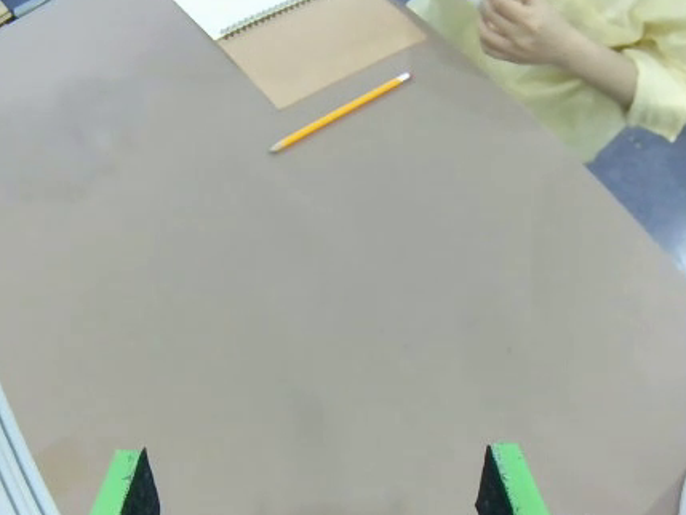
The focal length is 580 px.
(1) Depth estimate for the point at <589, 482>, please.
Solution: Depth: 42.6 centimeters.
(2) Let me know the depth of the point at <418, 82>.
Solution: That's 62.0 centimeters.
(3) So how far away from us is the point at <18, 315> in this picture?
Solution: Close to 48.2 centimeters.
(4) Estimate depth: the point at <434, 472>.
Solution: The camera is 43.0 centimeters from the point at <434, 472>.
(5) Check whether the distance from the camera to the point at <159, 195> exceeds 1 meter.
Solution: no
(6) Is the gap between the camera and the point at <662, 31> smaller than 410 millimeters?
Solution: no
